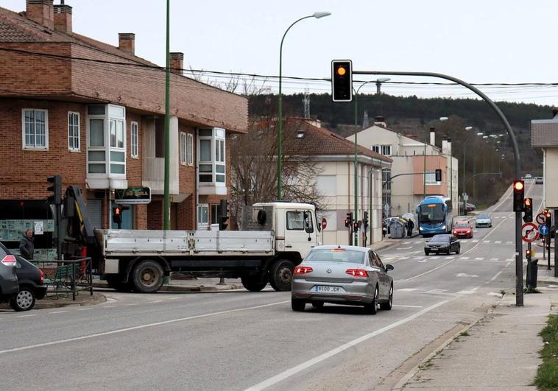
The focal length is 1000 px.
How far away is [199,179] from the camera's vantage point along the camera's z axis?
4856cm

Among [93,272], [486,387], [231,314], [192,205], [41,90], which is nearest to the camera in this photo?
[486,387]

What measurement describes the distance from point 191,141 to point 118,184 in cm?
1017

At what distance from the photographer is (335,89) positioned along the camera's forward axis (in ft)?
78.1

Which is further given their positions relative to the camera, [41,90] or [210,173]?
[210,173]

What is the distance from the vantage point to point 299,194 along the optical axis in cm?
6675

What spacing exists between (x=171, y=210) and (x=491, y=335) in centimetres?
3274

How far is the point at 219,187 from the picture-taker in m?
49.2

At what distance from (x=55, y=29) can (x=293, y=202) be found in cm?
1773

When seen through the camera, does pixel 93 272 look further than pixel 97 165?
No

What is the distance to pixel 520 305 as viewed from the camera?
82.3 ft

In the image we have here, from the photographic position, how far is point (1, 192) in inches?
1385

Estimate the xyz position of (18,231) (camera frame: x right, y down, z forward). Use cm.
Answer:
(-921, 127, 3544)

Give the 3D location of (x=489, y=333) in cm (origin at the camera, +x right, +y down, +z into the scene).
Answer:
(354, 232, 1684)

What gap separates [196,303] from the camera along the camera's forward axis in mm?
24562

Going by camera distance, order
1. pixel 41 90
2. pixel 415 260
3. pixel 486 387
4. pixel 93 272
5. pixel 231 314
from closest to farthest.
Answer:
pixel 486 387 < pixel 231 314 < pixel 93 272 < pixel 41 90 < pixel 415 260

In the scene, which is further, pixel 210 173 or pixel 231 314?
pixel 210 173

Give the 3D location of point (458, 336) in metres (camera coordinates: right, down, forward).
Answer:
(2.92, 2.29, 16.34)

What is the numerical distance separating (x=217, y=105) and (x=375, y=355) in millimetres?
35607

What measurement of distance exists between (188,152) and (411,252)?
31.0m

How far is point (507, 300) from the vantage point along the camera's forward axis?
1145 inches

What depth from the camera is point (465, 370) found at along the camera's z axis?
11.7 m

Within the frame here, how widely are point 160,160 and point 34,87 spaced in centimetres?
986
